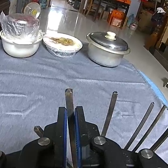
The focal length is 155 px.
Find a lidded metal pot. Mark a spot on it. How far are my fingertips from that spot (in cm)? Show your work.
Where the fingertips would meet: pixel (67, 111), depth ≈ 13.1 cm
Lidded metal pot: pixel (107, 50), depth ≈ 64.6 cm
Ahead = object depth − fingertip depth = 64.6 − 13.1 = 51.5 cm
Right of the fingertips ≈ 17.1 cm
Down from the fingertips ≈ -12.7 cm
Total distance = √(ahead² + right² + down²) = √(51.5² + 17.1² + (-12.7)²) = 55.7 cm
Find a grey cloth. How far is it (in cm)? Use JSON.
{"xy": [18, 90], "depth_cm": 46.1}
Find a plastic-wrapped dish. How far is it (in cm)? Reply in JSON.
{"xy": [63, 46], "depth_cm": 73.9}
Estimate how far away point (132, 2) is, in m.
4.39
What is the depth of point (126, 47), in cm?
68.4
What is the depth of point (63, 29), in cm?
291.0
